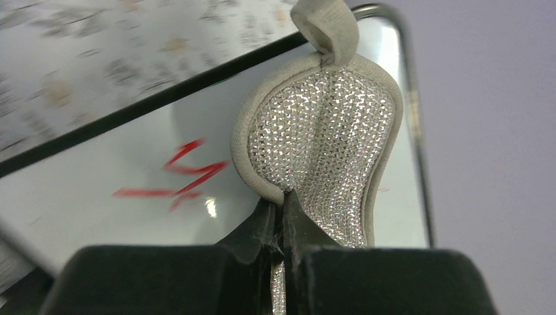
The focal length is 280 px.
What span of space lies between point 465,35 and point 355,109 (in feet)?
1.139

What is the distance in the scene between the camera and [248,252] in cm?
7.2

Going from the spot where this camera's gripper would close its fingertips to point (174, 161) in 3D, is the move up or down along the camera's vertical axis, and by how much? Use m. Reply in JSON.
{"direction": "up", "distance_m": 0.018}

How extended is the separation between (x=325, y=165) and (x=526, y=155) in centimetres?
35.6

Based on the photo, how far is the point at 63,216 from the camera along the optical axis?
0.425 feet

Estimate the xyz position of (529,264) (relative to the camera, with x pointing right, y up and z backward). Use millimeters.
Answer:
(325, -136, -367)

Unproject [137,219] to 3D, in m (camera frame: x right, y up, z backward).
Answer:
(-0.070, -0.029, -0.138)

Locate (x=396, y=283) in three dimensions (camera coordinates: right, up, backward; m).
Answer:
(0.013, -0.014, -0.032)

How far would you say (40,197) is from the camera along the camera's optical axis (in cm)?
12.4

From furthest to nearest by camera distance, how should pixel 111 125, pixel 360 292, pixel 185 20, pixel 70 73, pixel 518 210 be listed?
pixel 518 210, pixel 185 20, pixel 70 73, pixel 111 125, pixel 360 292

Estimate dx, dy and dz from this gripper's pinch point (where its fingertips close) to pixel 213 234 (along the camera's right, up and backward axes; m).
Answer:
(-0.035, -0.021, -0.001)

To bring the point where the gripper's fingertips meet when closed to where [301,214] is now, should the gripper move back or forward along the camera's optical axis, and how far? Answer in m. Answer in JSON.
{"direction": "back", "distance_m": 0.042}

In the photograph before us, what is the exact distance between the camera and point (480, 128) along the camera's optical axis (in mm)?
375

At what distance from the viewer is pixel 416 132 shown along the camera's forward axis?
0.150 m

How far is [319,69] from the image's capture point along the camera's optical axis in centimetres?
12.1

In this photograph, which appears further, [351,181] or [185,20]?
[185,20]

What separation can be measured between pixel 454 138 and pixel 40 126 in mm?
447

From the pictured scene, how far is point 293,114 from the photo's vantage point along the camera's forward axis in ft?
0.407

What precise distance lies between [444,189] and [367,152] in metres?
0.339

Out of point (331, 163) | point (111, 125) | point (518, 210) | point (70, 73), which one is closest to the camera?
point (111, 125)

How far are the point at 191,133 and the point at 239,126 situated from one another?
0.95 inches

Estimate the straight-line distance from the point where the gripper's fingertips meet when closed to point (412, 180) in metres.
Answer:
0.080

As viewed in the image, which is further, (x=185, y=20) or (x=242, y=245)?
(x=185, y=20)

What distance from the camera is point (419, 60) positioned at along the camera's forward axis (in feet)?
1.334

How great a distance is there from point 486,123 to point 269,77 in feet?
1.226

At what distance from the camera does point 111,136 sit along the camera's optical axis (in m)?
0.120

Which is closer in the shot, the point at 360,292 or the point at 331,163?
the point at 360,292
